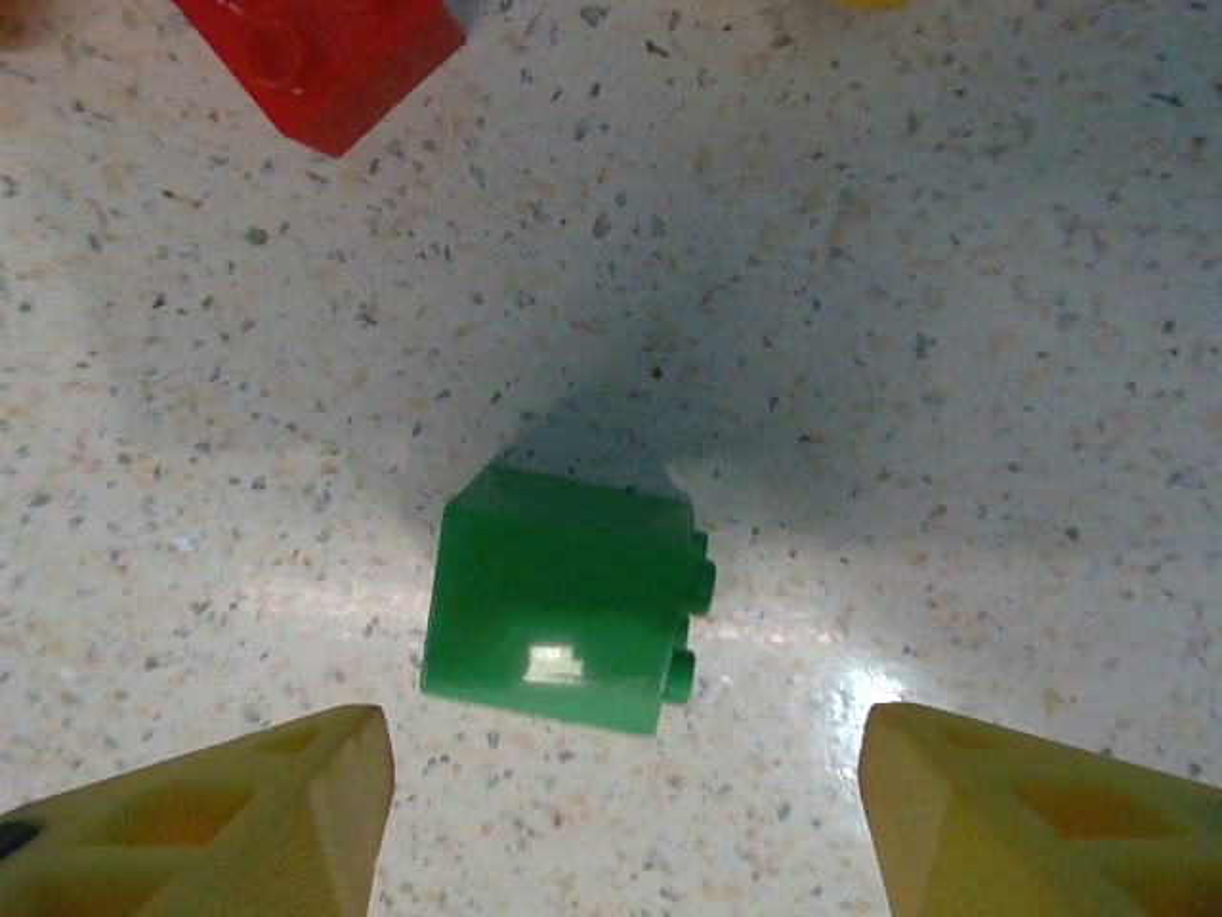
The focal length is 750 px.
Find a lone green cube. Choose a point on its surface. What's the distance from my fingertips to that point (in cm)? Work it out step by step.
Where the fingertips would meet: at (624, 743), depth ≈ 9.3 cm
Lone green cube: at (564, 602), depth ≈ 11.3 cm
Forward = object depth - fingertip depth = 11.3 - 9.3 = 2.0 cm
Right of the fingertips ≈ -0.9 cm
Down from the fingertips ≈ -1.4 cm
Total distance = sqrt(forward^2 + right^2 + down^2) = sqrt(2.0^2 + (-0.9)^2 + (-1.4)^2) = 2.6 cm
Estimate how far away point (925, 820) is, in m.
0.08
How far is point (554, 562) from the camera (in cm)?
11.2
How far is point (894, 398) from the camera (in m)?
0.14
